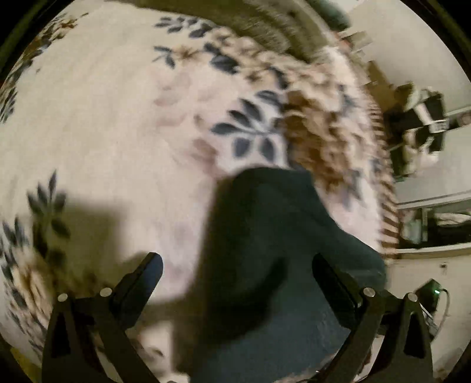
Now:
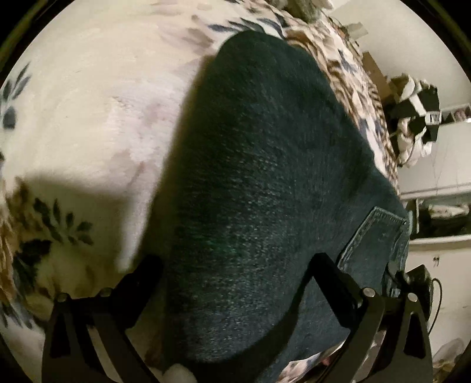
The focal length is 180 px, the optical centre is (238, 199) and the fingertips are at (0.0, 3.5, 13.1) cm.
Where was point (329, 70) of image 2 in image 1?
[327, 126]
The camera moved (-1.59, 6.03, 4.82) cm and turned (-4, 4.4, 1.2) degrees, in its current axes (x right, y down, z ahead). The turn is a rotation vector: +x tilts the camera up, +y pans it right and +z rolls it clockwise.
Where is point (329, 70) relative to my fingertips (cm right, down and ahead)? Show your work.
Match in image 1: (327, 126)
Lens distortion: too large to triangulate
Depth by eye: about 18.5 cm
Right of the camera: about 13.2 cm
Down from the camera: about -18.6 cm
Offset = (right, down, depth) - fingertips = (13.2, -18.6, 18.5) - (0.0, 3.5, 13.1) = (13.2, -22.1, 5.4) cm
Is that point where the fingertips would close? no
